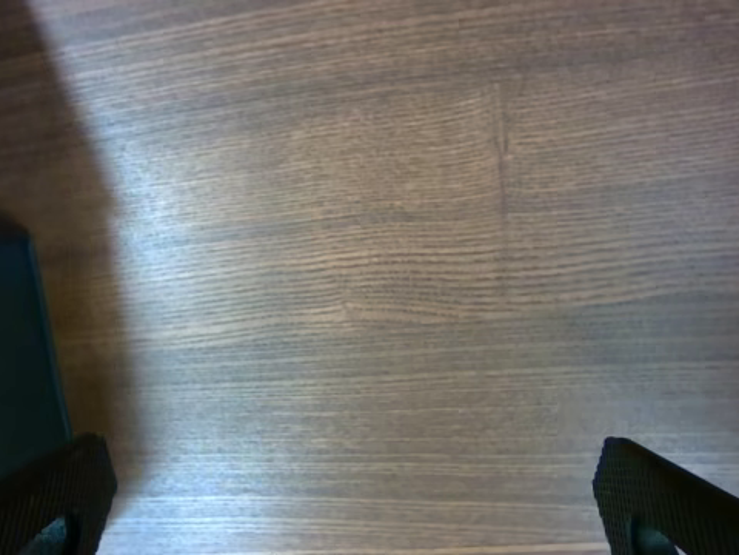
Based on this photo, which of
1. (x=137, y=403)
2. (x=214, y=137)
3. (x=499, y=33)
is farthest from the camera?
(x=137, y=403)

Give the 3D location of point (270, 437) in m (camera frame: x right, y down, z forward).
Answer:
(-0.051, 0.082, 0.255)

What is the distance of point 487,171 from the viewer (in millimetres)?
221

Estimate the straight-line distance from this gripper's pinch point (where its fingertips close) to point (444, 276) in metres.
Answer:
0.146

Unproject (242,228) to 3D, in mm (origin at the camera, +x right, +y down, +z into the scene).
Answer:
(-61, -23, 237)

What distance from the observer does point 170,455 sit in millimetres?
263

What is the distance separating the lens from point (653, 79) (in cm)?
20.8

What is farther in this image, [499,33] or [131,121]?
[131,121]

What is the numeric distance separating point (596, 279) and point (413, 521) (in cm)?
14.9

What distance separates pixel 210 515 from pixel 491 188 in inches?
8.78

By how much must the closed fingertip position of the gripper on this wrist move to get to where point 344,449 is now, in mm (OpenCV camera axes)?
(-10, 52, 157)

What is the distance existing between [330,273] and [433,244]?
0.050 meters

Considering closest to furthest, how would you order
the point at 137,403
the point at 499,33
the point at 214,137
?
the point at 499,33 → the point at 214,137 → the point at 137,403

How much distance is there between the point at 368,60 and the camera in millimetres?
218

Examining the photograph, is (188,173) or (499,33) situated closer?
(499,33)

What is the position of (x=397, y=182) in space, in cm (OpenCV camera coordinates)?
(1.3, -4.3, 22.6)

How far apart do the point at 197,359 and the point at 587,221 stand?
0.197 m

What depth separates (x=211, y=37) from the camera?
8.80 inches

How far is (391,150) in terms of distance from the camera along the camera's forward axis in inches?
8.82

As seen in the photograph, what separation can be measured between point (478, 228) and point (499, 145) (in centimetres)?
3.7

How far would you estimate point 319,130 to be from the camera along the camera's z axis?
0.741ft

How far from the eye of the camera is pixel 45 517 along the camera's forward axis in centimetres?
7.3

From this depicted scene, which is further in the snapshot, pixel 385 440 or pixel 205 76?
pixel 385 440

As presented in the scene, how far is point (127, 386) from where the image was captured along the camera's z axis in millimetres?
259

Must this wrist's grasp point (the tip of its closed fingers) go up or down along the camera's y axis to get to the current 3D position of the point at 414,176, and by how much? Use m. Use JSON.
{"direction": "up", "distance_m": 0.080}

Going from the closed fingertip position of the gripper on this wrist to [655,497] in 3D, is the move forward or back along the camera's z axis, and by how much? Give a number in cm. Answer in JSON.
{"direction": "back", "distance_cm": 1.7}

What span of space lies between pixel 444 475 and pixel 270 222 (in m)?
0.150
